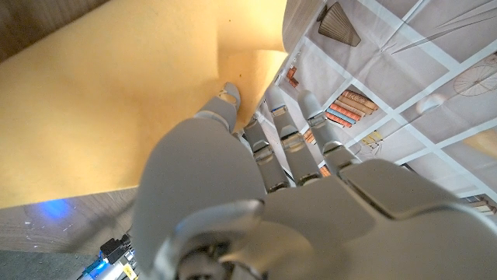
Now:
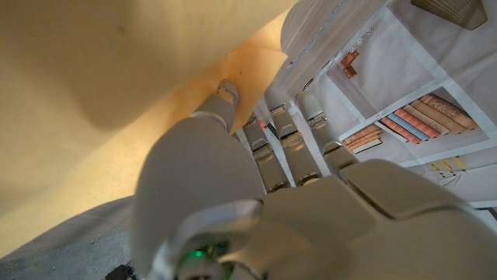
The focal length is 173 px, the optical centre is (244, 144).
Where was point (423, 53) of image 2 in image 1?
[334, 63]
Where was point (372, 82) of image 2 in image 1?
[310, 87]
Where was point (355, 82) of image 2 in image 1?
[299, 89]
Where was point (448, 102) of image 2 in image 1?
[358, 93]
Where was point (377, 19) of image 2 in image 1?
[301, 44]
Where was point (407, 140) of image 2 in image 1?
[343, 126]
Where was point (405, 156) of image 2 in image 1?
[346, 138]
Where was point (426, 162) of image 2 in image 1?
[359, 140]
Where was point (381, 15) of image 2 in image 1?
[303, 41]
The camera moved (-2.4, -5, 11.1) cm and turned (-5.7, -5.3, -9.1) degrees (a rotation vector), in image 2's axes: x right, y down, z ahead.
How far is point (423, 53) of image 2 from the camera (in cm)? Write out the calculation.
In image 1: (334, 63)
Lens distortion: small, but non-square pixels can throw off triangulation
Depth by eye ~ 37.8 cm
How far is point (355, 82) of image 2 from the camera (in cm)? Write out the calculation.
In image 1: (299, 89)
Lens distortion: small, but non-square pixels can throw off triangulation
Depth by eye ~ 50.9 cm
